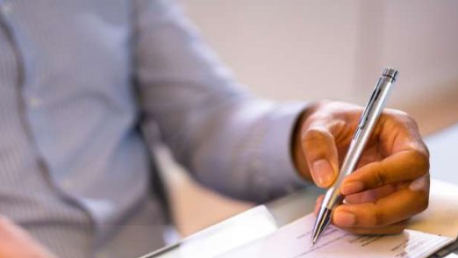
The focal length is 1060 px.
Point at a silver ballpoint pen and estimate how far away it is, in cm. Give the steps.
Position in the image: (354, 149)
Edge pixels: (311, 245), (391, 68)
Size in pixels = sqrt((391 - 311)^2 + (245 - 68)^2) = 194 px
True size ≈ 14.3 cm
Distance = focal length * true size / size in pixels = 1060 * 14.3 / 194 = 78.1 cm
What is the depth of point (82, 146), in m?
1.044
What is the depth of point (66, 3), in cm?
102.3
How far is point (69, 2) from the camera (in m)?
1.026
